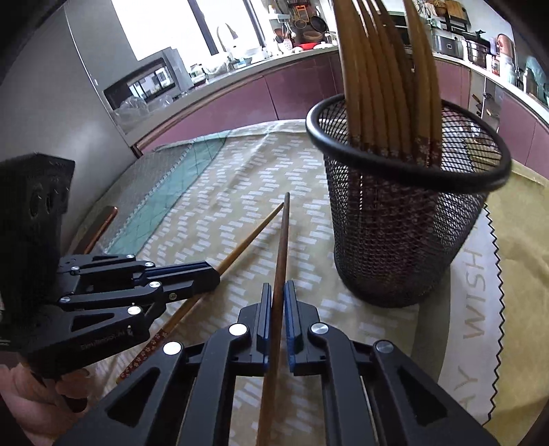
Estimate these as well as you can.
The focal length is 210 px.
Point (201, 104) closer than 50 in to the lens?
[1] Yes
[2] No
[1]
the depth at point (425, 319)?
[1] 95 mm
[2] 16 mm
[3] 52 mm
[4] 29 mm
[1]
